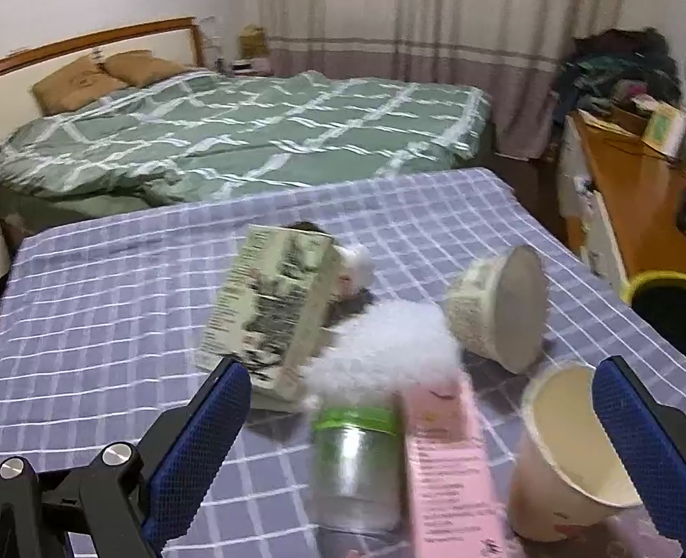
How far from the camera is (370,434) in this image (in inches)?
8.38

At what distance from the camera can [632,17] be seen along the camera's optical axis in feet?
6.656

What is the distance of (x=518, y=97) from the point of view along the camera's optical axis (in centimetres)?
260.3

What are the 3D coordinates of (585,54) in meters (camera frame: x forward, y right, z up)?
(1.968, 1.385, 1.322)

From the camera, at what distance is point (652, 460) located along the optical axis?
0.219 ft

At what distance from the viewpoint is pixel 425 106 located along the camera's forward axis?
5.606ft

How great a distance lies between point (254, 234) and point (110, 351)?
16.8 centimetres

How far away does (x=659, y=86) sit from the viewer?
157.5 centimetres

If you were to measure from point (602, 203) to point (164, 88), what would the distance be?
7.111 ft

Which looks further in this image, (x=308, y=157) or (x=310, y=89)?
(x=310, y=89)

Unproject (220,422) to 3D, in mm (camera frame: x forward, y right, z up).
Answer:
(98, -31, -35)

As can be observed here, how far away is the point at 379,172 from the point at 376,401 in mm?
855

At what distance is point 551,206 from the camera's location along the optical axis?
220.2cm

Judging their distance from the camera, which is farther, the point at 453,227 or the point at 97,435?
the point at 453,227

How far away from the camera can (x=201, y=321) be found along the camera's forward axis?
0.363m

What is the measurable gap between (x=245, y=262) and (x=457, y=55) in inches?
116.05

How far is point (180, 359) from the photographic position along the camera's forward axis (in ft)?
1.066

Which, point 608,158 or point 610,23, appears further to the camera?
point 610,23

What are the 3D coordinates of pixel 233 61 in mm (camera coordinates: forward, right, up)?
(3196, -986, 1779)

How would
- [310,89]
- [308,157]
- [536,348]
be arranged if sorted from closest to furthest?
[536,348] < [308,157] < [310,89]

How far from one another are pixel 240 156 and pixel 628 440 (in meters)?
1.264

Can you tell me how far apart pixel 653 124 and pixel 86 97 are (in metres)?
2.673

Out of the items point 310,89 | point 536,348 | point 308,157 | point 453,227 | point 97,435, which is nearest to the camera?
point 97,435
